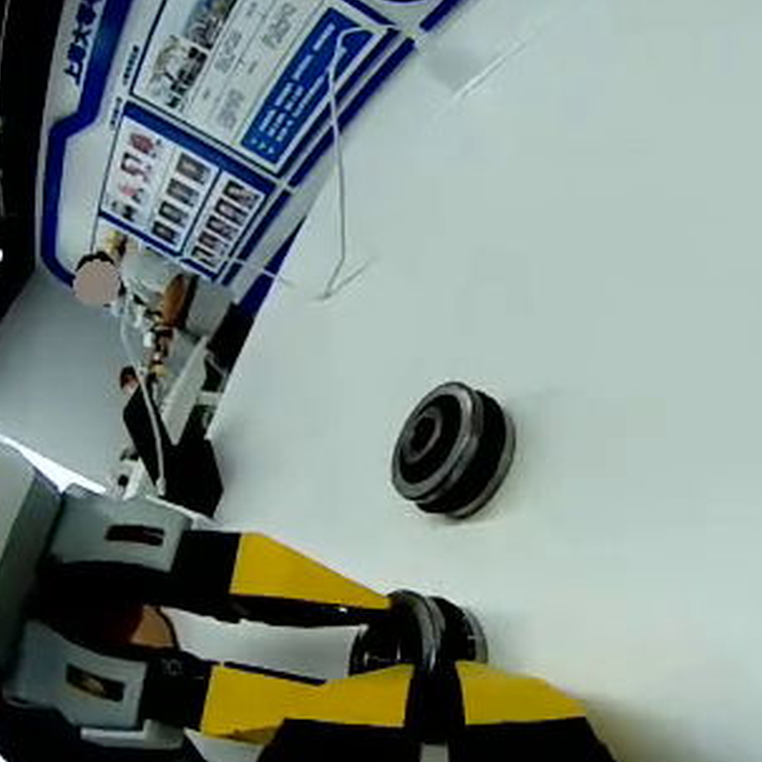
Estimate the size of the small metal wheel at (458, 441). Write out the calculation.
Actual span: about 4.0 cm
Edge pixels: (425, 508), (483, 394)
Span in the image = sqrt((483 - 425)^2 + (508 - 394)^2) = 128 px
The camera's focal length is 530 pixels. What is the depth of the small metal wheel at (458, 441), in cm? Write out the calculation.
Depth = focal length * actual span / span in the image = 530 * 4.0 / 128 = 16.6 cm
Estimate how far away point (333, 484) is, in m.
0.267
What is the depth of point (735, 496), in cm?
9.8
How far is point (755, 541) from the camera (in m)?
0.090
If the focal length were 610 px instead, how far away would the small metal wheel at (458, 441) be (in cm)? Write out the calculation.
Depth = focal length * actual span / span in the image = 610 * 4.0 / 128 = 19.1 cm
